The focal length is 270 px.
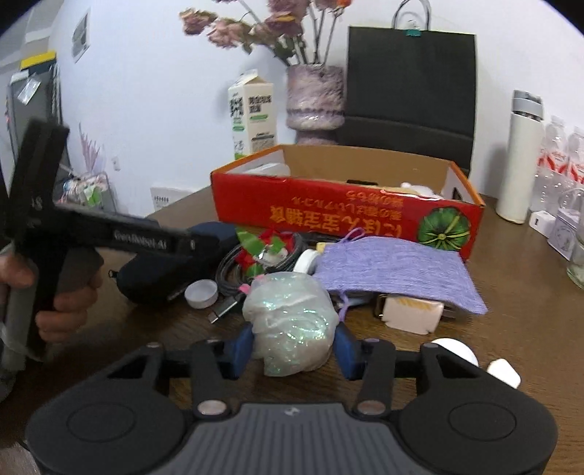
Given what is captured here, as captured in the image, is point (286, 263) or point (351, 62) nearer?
point (286, 263)

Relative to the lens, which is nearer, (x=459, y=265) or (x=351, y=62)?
(x=459, y=265)

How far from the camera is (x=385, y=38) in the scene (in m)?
0.347

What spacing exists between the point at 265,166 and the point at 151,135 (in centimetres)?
92.8

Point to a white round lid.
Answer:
(456,349)

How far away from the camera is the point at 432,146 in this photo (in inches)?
16.04

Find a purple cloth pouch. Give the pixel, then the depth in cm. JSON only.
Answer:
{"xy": [394, 269], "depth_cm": 19.8}

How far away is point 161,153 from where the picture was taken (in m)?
0.975

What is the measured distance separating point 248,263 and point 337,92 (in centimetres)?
44.1

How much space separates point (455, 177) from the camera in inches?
13.25

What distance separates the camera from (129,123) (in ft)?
3.256

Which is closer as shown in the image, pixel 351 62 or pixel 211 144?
pixel 351 62

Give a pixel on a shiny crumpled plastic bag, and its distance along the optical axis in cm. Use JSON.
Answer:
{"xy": [290, 323], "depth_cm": 12.9}

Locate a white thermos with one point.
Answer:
(519, 156)

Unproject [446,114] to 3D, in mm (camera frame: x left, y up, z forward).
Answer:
(-265, 256, 364)

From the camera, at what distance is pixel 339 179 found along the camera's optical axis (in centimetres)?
48.5

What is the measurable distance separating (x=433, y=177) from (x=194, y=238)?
411 millimetres

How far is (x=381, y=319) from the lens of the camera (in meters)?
0.195

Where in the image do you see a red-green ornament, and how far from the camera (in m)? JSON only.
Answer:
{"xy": [260, 252], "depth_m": 0.227}

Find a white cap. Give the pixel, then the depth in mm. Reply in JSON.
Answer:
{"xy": [201, 293], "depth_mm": 221}

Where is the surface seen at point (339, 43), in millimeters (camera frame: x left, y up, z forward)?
(-104, 494, 456)

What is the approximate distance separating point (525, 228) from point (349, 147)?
0.353 m

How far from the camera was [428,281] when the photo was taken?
0.603ft
